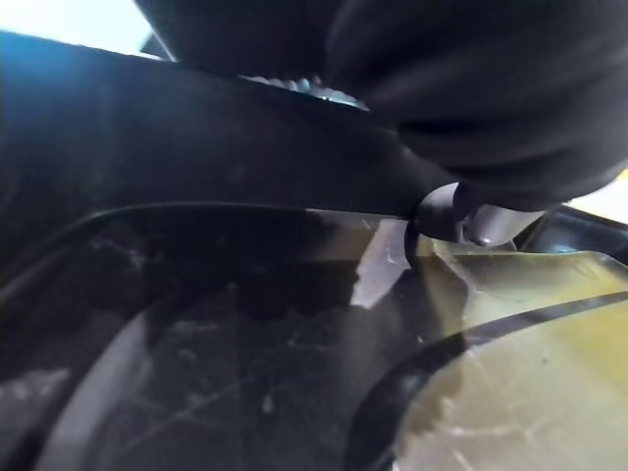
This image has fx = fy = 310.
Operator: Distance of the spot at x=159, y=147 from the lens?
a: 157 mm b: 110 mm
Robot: b
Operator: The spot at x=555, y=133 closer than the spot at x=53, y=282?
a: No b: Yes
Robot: b
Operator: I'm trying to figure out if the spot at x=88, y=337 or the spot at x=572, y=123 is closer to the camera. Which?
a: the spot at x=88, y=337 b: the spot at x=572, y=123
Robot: b
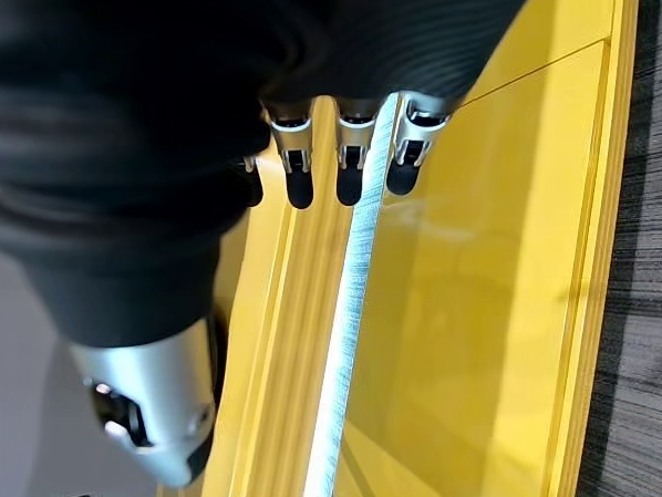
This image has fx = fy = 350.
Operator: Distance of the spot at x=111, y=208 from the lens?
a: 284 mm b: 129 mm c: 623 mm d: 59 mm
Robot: d
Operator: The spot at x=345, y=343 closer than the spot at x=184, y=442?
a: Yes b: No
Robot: b
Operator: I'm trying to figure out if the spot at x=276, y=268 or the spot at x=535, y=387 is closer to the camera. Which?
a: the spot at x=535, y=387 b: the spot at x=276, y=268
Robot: b
